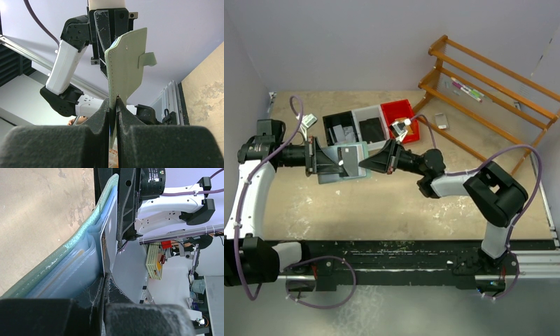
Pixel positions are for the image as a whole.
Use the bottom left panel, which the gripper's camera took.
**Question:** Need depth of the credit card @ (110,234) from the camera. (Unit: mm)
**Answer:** About 131mm from the camera.

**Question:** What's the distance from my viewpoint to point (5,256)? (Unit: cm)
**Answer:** Close to 29.5cm.

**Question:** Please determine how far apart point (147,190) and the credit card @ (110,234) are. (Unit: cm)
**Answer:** 19.2cm or so.

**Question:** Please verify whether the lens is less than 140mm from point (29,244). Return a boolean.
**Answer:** false

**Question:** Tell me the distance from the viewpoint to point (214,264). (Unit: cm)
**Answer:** Point (214,264) sits about 289.9cm away.

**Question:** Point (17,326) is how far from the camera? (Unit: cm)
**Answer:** I'd say 3.0cm.

